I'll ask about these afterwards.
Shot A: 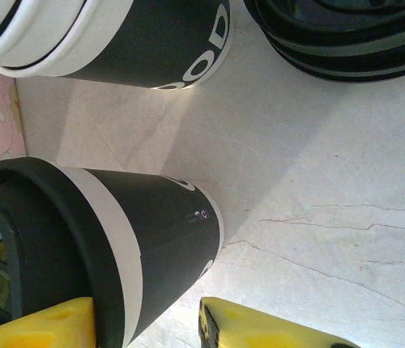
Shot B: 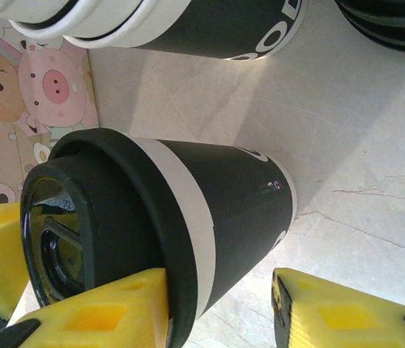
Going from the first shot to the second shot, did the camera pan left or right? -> left
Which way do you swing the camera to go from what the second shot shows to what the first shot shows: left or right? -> right
